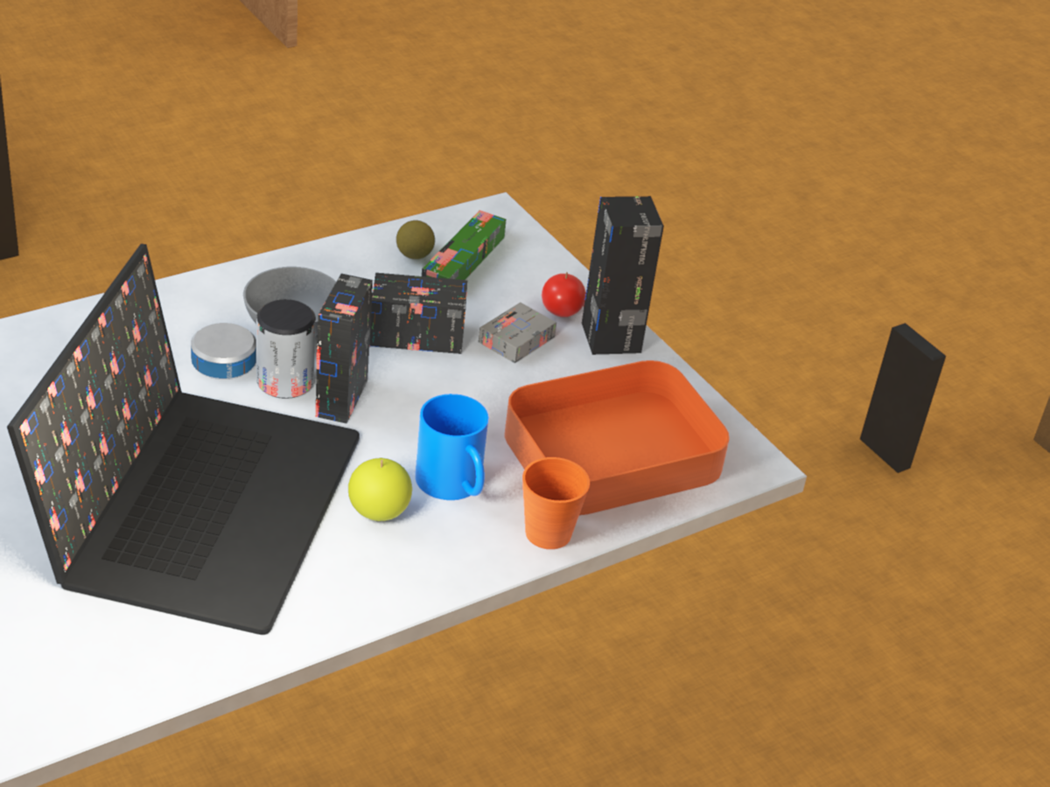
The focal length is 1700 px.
Question: the depth at the surface at x=919, y=658?
[A] 1.67 m
[B] 3.18 m
Answer: [B] 3.18 m

Question: Length of the straight line joining the laptop at pixel x=168, y=473 and the mug at pixel x=455, y=454?
[A] 0.35 m
[B] 0.62 m
[C] 0.19 m
[D] 0.11 m
Answer: [A] 0.35 m

Question: Estimate the distance from the camera to the box at pixel x=517, y=332.
[A] 1.43 m
[B] 0.89 m
[C] 3.71 m
[D] 2.30 m
Answer: [D] 2.30 m

Question: What is the depth value of the mug at pixel x=455, y=454?
[A] 1.14 m
[B] 6.38 m
[C] 2.02 m
[D] 3.59 m
Answer: [C] 2.02 m

Question: i need the depth for the laptop at pixel x=168, y=473
[A] 2.04 m
[B] 4.33 m
[C] 2.97 m
Answer: [A] 2.04 m

Question: At what distance from the camera does the surface at x=960, y=424 appear?
[A] 1.86 m
[B] 3.75 m
Answer: [B] 3.75 m

